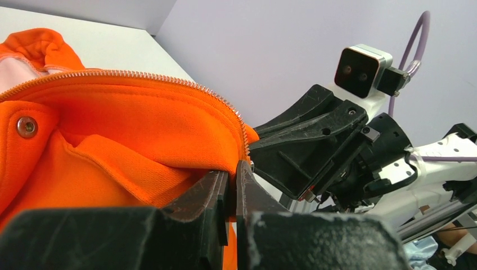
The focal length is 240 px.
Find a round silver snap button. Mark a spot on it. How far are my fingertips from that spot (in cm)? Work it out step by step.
Where the fingertips would meet: pixel (234, 165), depth ≈ 14.9 cm
Round silver snap button: pixel (26, 126), depth ≈ 12.3 cm
Ahead = object depth - fingertip depth = 12.3 - 14.9 = -2.6 cm
Right of the fingertips ≈ -10.5 cm
Down from the fingertips ≈ -2.2 cm
Straight-line distance = sqrt(ahead^2 + right^2 + down^2) = sqrt((-2.6)^2 + (-10.5)^2 + (-2.2)^2) = 11.0 cm
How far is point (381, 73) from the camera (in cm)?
22.6
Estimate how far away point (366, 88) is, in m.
0.233
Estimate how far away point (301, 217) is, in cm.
3.4
